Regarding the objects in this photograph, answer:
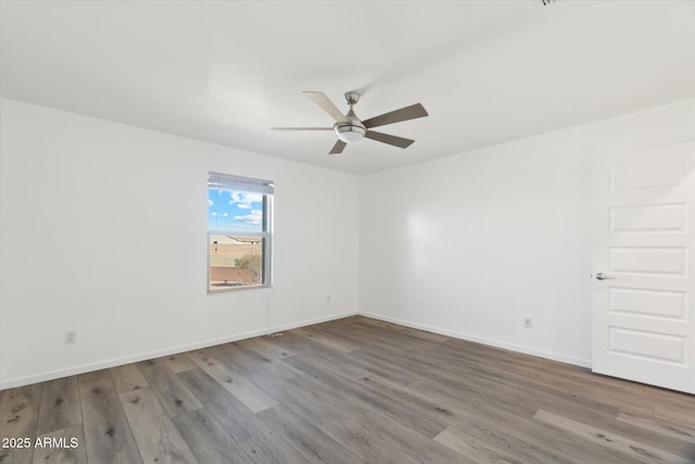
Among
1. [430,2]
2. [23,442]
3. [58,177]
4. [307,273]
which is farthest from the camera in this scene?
[307,273]

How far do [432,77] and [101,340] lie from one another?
393 cm

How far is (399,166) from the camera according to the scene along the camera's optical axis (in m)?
5.04

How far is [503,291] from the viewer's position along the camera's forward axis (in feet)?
12.6

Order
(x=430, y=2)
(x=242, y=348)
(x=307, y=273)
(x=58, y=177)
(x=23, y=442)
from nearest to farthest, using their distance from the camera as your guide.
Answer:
(x=430, y=2), (x=23, y=442), (x=58, y=177), (x=242, y=348), (x=307, y=273)

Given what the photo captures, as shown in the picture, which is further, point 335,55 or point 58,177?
point 58,177

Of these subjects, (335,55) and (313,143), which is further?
(313,143)

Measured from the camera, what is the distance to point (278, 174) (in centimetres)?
460

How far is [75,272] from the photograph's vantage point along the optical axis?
3041mm

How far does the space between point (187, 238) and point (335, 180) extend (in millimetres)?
2532

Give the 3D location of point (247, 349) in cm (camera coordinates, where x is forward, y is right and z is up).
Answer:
(376, -120, -141)

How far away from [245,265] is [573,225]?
13.2 feet

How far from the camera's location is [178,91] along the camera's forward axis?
2605 millimetres

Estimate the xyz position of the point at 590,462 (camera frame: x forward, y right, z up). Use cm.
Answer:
(182, 141, -134)

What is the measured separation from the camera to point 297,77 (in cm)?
236

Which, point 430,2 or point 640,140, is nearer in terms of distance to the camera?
point 430,2

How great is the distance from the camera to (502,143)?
3.89 m

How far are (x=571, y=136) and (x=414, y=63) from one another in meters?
2.29

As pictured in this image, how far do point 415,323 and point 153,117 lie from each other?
424 centimetres

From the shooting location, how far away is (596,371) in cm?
302

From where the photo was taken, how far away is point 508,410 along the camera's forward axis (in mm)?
2391

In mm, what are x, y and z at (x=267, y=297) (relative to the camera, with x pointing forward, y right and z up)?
(4441, -1132, -924)

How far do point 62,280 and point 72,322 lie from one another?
0.41 meters
